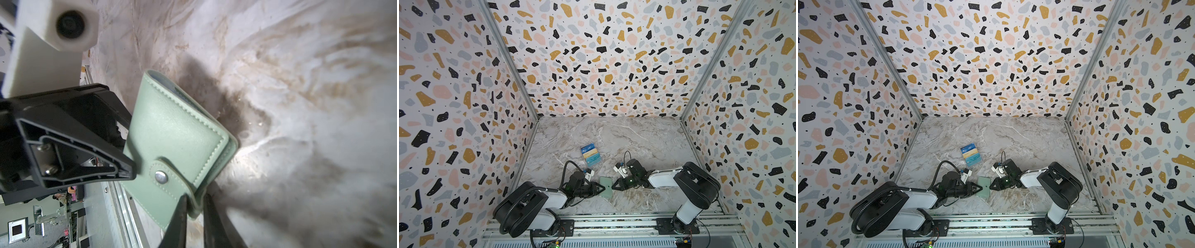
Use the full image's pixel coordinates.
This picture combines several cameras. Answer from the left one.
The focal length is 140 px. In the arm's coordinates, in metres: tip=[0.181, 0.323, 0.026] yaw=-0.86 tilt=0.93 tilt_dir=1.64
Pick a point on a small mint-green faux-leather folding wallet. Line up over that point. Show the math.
Small mint-green faux-leather folding wallet: at (172, 133)
Where the gripper would land: (194, 201)
Error right in the image ~ -0.003 m
Error up in the image ~ 0.043 m
Image right, in the arm's axes = (cos(yaw), sin(yaw)) = (cos(-0.86), sin(-0.86)) = (0.652, -0.758)
Image up, in the arm's axes = (-sin(yaw), cos(yaw)) = (0.758, 0.652)
Move = error right * image right + error up * image up = -0.003 * (0.652, -0.758) + 0.043 * (0.758, 0.652) = (0.031, 0.030) m
Goal = tip + move = (0.181, 0.323) + (0.031, 0.030) = (0.212, 0.353) m
Length of the move = sqrt(0.031**2 + 0.030**2) = 0.043 m
Lined up before moving (within 0.02 m)? 0.043 >= 0.02, so no
